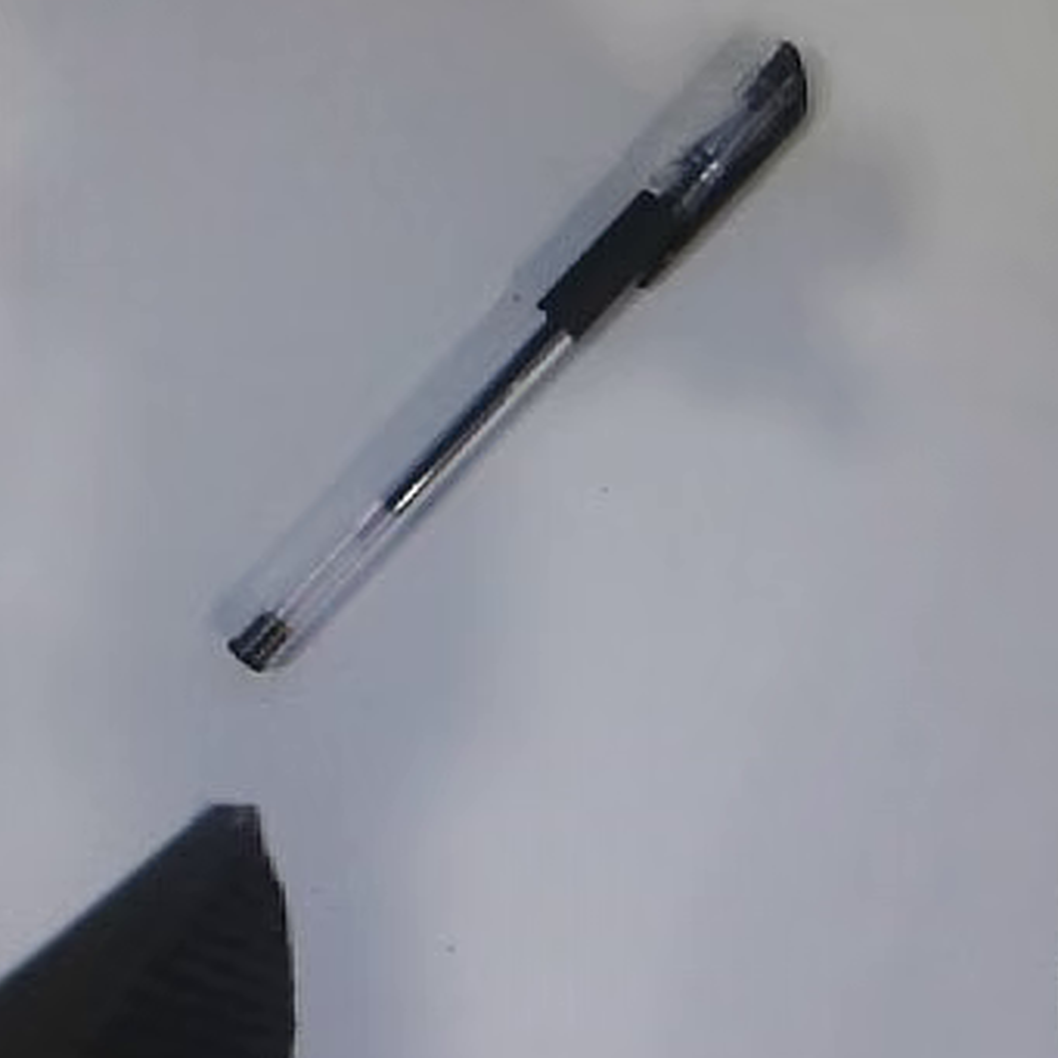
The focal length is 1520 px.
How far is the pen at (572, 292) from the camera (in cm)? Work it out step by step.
Physical span ≈ 15.0 cm
Opposite edges: (237, 659), (797, 48)
Apparent span = sqrt((797 - 237)^2 + (659 - 48)^2) = 829 px
Distance = focal length * physical span / apparent span = 1520 * 15.0 / 829 = 27.5 cm
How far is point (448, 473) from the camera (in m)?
0.28
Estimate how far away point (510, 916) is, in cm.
28.5
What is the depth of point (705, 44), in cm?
28.7
